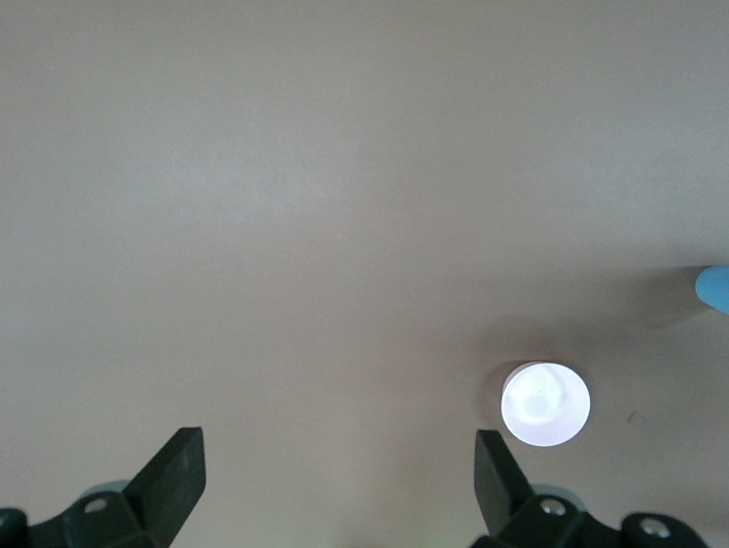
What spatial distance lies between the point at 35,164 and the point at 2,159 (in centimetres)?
4.8

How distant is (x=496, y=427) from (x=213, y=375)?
1.415 ft

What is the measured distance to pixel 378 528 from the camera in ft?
2.31

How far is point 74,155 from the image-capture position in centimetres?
66.6

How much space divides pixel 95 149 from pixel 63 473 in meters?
0.52

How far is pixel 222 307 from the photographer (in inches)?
26.71

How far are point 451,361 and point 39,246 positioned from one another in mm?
636

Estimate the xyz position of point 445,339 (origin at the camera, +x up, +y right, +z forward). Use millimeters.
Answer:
(-94, 117, 661)

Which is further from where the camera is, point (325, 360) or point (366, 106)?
point (325, 360)

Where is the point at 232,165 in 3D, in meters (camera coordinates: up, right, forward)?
(0.152, -0.186, 0.651)

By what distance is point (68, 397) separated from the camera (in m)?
0.71

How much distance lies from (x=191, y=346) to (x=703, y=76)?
794mm

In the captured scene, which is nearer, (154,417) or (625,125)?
(625,125)

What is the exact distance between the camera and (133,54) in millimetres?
642

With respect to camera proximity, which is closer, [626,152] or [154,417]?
[626,152]

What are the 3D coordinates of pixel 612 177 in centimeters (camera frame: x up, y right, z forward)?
(13.0, 33.4, 61.7)

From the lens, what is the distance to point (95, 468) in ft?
2.39

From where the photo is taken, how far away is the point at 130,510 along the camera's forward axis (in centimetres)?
10.5

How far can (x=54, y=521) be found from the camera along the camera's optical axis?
4.26 inches

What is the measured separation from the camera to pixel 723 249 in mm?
617

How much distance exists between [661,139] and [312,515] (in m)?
0.74
